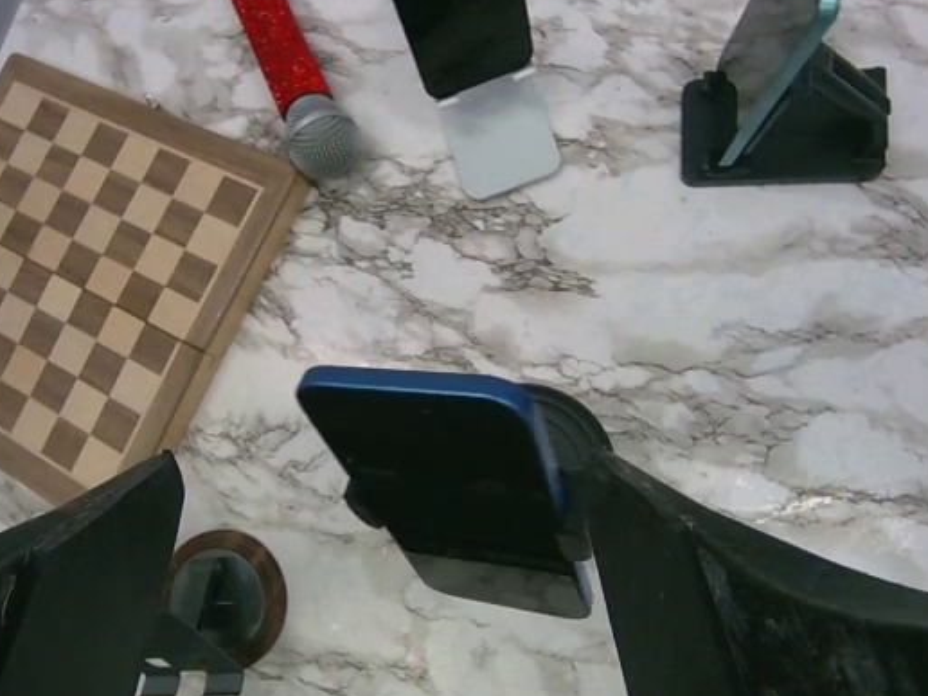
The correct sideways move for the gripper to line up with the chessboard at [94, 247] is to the left.
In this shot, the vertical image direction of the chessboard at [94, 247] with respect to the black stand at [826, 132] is down.
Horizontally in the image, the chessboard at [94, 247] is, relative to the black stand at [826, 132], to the left.
